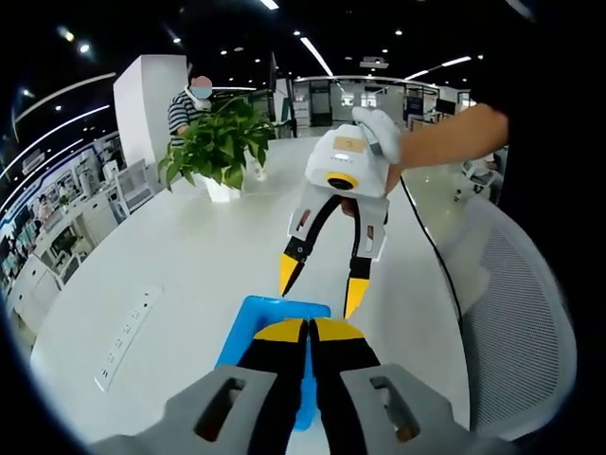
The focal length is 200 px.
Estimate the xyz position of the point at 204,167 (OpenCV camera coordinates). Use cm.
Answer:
(-28.4, -17.0, 49.1)

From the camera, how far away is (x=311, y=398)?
172 mm

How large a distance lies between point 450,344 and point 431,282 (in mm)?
129

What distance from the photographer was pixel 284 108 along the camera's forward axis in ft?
5.30

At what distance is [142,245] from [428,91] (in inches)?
271.48

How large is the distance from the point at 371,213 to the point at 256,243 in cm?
31.7

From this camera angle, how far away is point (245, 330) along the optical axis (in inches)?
9.69

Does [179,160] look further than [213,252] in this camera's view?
Yes

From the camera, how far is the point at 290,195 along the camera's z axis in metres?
0.65

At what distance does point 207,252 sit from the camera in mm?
435

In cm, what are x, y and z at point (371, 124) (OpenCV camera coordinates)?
(5.4, -8.5, 14.3)

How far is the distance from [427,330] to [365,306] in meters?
0.11

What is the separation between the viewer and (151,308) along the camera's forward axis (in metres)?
0.29

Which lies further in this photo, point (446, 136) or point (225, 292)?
point (225, 292)

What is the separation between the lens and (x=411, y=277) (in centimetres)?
32.8

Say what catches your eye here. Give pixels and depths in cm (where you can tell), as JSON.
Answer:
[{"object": "grey mesh chair", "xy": [516, 314]}, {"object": "striped shirt", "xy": [185, 108], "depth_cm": 98.7}]

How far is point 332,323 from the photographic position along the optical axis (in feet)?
0.32

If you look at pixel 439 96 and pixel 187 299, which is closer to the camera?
pixel 187 299
